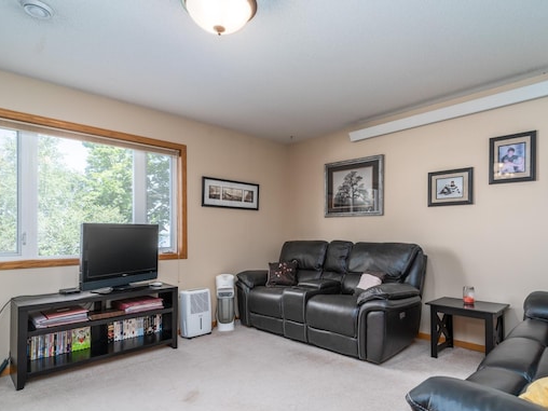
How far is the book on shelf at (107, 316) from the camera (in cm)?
296.5
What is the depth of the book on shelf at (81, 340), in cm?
296.8
